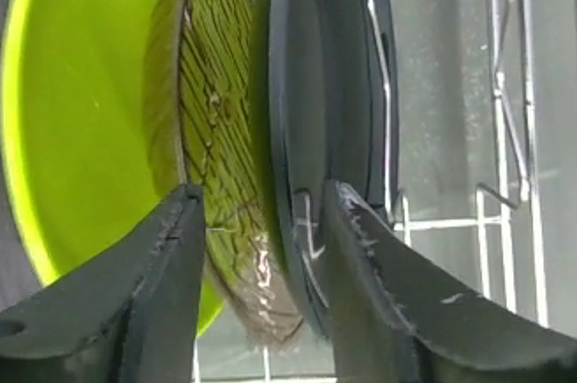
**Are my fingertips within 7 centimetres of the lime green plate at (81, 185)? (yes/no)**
Yes

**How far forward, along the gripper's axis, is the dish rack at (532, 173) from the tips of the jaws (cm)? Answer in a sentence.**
The approach depth from the fingertips to the dish rack is about 9 centimetres.

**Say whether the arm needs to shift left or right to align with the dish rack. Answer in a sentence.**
Measured against the claw, the dish rack lies right.

